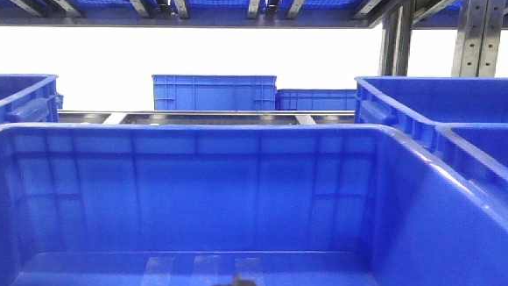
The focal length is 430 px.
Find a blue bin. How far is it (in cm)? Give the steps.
Position in the image: (176, 92)
Endpoints: (154, 92), (275, 92)
Size in pixels = 275 - 154 = 121 px
Actual size ≈ 42.7 cm
Depth = focal length * actual size / size in pixels = 430 * 42.7 / 121 = 151.7 cm
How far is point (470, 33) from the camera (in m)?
1.442
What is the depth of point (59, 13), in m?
2.049
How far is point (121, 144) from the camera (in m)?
0.473
